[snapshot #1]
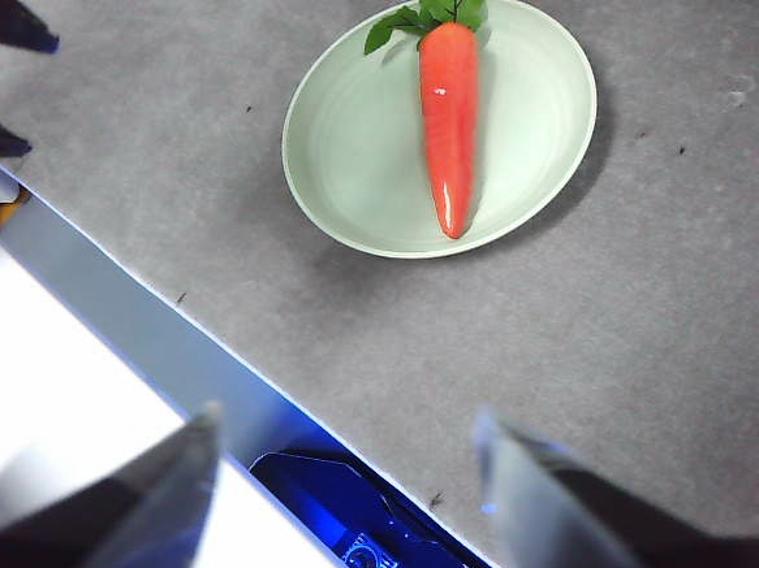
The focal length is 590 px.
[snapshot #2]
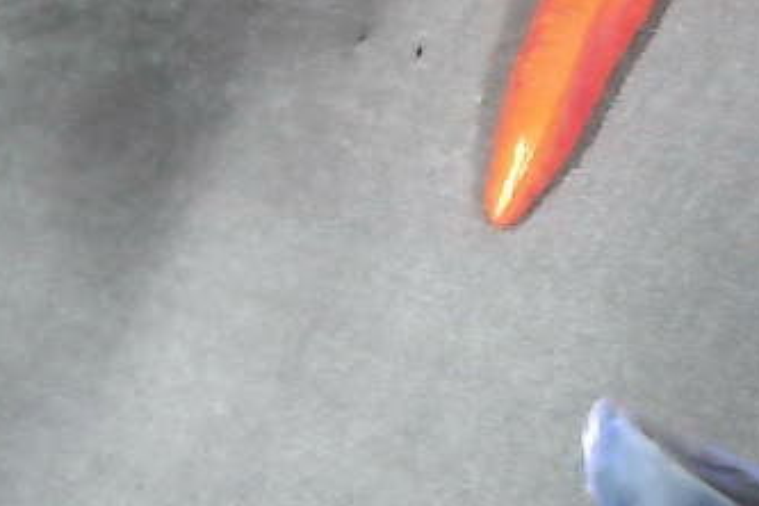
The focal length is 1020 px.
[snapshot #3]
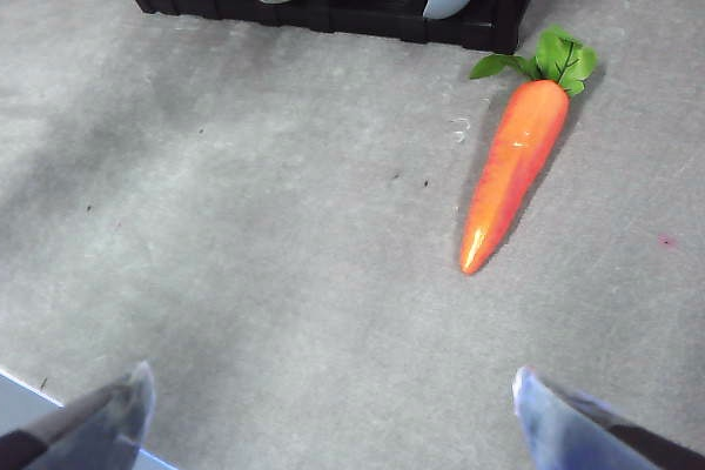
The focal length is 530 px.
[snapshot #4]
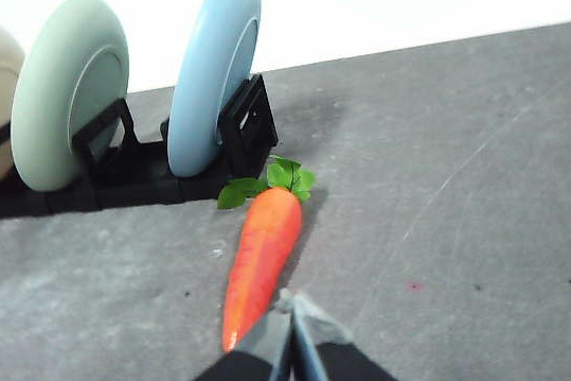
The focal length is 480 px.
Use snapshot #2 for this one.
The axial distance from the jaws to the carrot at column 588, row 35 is 22.9 centimetres.
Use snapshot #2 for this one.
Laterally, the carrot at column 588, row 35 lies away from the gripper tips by 11.6 centimetres right.
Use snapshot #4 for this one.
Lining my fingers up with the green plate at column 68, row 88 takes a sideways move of 19.0 centimetres left.
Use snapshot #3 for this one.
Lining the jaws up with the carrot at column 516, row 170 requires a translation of 11.6 centimetres right and 1.4 centimetres up.
